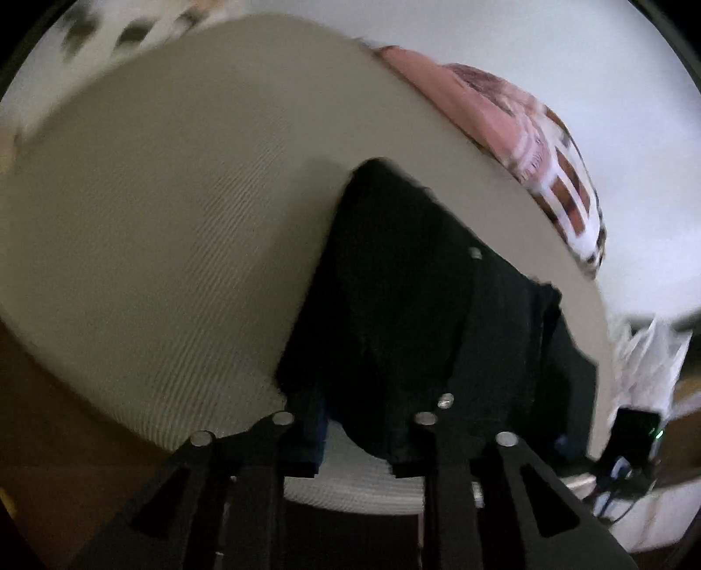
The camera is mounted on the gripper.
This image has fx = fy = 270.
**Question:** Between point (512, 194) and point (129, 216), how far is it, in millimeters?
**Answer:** about 486mm

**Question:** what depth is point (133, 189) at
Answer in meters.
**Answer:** about 0.118m

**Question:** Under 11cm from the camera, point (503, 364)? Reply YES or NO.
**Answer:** NO

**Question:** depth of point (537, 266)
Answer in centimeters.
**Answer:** about 32.5cm

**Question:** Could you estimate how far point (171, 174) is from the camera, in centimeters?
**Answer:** about 13.3cm

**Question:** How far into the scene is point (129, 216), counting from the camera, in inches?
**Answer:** about 4.5in

